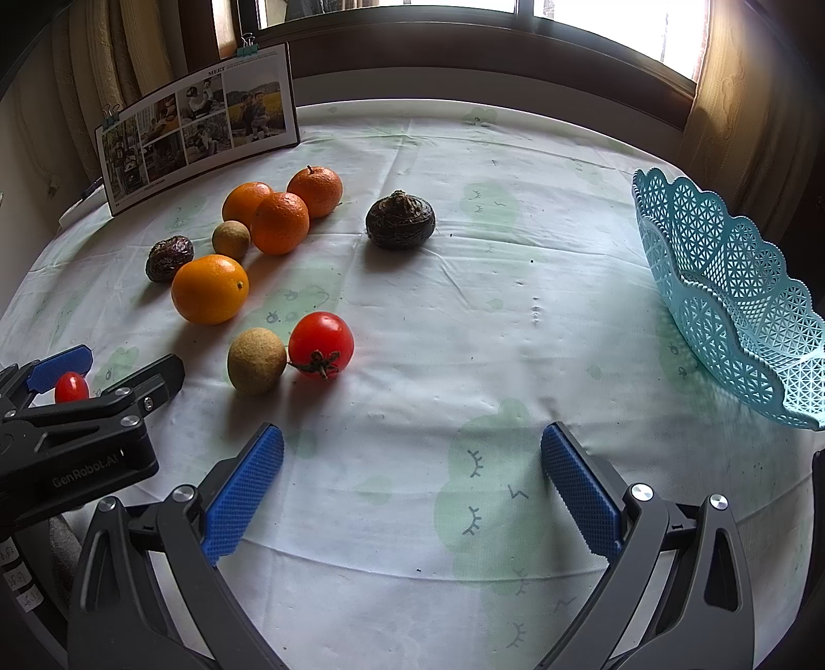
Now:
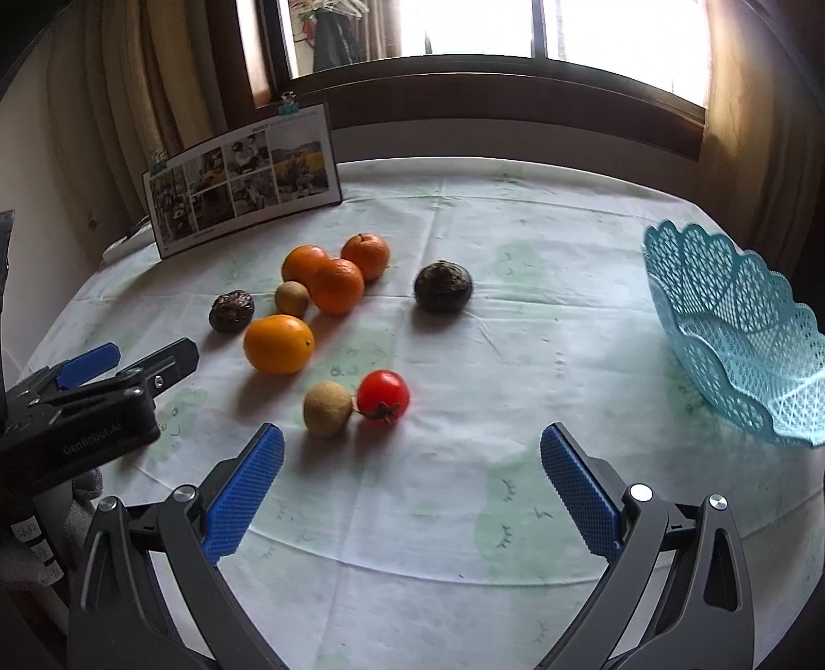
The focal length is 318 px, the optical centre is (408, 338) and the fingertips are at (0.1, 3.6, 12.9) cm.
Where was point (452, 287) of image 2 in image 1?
[410, 220]
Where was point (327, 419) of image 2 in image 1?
[252, 373]
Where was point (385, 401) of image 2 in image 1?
[321, 350]
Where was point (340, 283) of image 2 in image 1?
[282, 218]
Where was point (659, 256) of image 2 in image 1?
[648, 204]
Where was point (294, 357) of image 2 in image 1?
[224, 303]
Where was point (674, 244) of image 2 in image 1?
[663, 195]
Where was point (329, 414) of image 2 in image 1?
[254, 366]
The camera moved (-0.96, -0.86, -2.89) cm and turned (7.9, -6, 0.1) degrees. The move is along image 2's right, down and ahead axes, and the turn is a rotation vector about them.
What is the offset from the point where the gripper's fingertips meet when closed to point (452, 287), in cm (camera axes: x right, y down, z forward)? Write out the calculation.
Match in image 1: (410, 220)
Lens distortion: too large to triangulate
Depth ≈ 20.1 cm
Right of the camera = (x − centre x) × depth ÷ focal length = (452 − 408) × 20.1 ÷ 318 = 2.8 cm
Down from the camera = (y − centre y) × depth ÷ focal length = (287 − 338) × 20.1 ÷ 318 = -3.2 cm
Offset = (right, down, depth) − fingertips = (2.8, -3.2, 20.1) − (0.1, 3.6, 12.9) = (2.7, -6.8, 7.2) cm
Would closing now pinch that exact spot? no
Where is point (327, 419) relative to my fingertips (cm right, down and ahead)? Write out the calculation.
Match in image 1: (252, 373)
Lens distortion: too large to triangulate
Depth ≈ 14.5 cm
Right of the camera ≈ -3.9 cm
Down from the camera ≈ 3.9 cm
Offset = (right, down, depth) − fingertips = (-3.9, 3.9, 14.5) − (0.1, 3.6, 12.9) = (-4.0, 0.3, 1.6) cm
Would closing now pinch that exact spot? maybe
